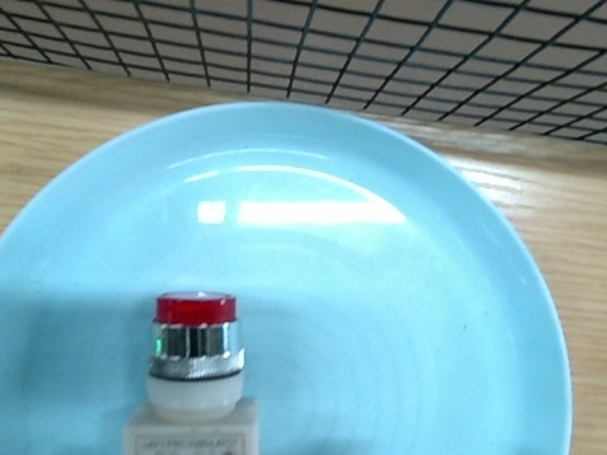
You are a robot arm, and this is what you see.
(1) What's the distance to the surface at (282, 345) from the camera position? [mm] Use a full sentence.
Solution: The estimated depth of the surface at (282, 345) from the camera is 187 millimetres.
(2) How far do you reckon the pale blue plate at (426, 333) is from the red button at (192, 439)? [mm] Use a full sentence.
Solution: The 3D distance between the pale blue plate at (426, 333) and the red button at (192, 439) comes to 83 millimetres.
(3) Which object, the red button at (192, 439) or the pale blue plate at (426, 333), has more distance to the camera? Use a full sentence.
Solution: In this photo, of the red button at (192, 439) and the pale blue plate at (426, 333), the more distant one is the pale blue plate.
